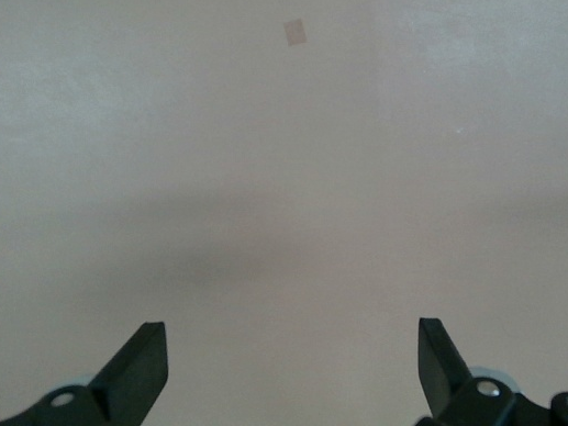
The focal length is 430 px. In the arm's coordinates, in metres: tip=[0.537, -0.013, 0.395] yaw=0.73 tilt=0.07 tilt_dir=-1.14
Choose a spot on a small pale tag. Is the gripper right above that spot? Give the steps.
Small pale tag: pixel (292, 27)
Going straight down, the gripper lands at: (320, 166)
Offset right in the image ≈ -0.031 m
Offset up in the image ≈ 0.177 m
Image right, in the arm's axes = (cos(yaw), sin(yaw)) = (cos(0.73), sin(0.73)) = (0.745, 0.667)
Image up, in the arm's axes = (-sin(yaw), cos(yaw)) = (-0.667, 0.745)
Move = offset right * image right + offset up * image up = -0.031 * (0.745, 0.667) + 0.177 * (-0.667, 0.745) = (-0.141, 0.111) m
Goal = tip + move = (0.537, -0.013) + (-0.141, 0.111) = (0.396, 0.098) m
Length of the move = sqrt((-0.141)^2 + 0.111^2) = 0.179 m
Lined up (within 0.02 m)? 0.179 >= 0.02, so no
